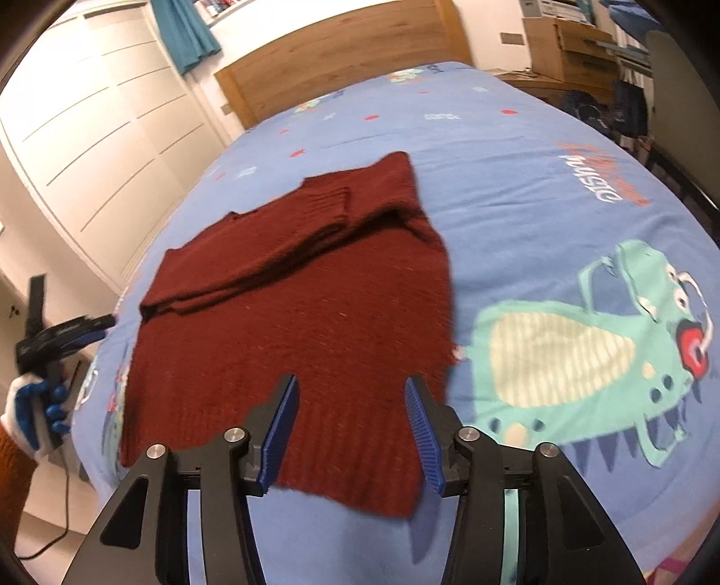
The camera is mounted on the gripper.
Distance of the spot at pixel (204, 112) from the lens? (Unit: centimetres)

~143.7 cm

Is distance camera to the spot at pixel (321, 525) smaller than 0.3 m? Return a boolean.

true

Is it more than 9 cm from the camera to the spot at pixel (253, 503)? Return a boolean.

true

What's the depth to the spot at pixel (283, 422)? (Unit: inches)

~3.4 in

